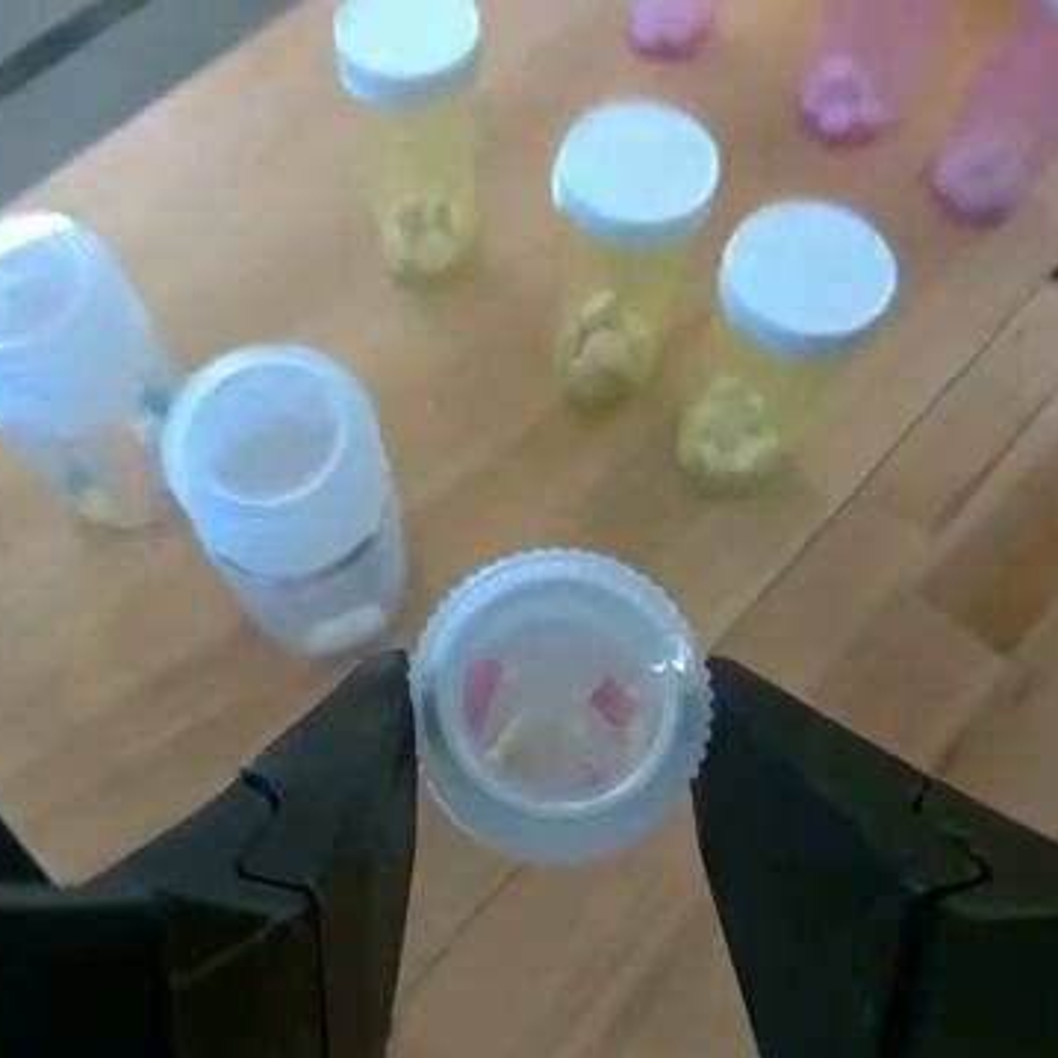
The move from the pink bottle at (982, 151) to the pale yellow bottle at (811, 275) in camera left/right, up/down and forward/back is 61 mm to the left, 46 mm down and 64 mm back.
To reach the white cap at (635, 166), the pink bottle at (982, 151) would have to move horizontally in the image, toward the left.
